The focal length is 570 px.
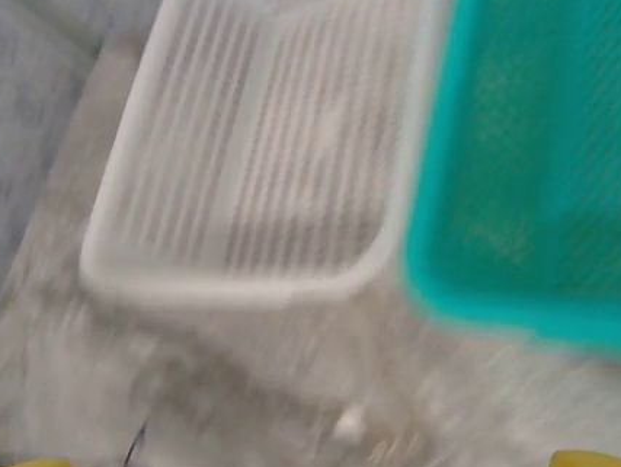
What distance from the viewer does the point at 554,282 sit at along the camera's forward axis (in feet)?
1.057

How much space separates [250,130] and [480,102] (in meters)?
0.266

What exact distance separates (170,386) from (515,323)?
1.058ft

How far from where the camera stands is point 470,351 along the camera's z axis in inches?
13.32

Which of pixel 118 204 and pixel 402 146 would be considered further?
pixel 118 204

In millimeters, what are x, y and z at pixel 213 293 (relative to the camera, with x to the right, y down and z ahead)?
(-57, 35, 329)

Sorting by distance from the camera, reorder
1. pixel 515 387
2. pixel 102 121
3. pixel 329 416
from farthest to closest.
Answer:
pixel 102 121 → pixel 329 416 → pixel 515 387

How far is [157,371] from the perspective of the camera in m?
0.480

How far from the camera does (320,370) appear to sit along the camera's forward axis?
1.282 feet

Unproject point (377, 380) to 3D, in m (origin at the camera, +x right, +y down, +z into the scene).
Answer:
(0.043, 0.095, 0.364)

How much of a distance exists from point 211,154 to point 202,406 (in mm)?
214

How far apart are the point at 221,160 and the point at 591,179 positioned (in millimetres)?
300

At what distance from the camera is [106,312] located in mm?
553

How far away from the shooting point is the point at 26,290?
65.4 centimetres

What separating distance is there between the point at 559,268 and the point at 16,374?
54.9 centimetres

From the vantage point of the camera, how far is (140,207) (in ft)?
1.478

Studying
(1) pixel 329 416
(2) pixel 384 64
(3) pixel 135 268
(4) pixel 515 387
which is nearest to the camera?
(4) pixel 515 387

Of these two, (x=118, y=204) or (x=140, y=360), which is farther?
(x=140, y=360)

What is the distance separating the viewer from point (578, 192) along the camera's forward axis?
33.7 centimetres

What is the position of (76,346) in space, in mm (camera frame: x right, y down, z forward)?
(-234, 113, 557)

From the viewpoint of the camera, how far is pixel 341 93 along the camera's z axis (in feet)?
1.576

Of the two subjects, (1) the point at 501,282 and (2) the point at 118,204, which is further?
(2) the point at 118,204

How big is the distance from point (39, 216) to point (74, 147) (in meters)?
0.097
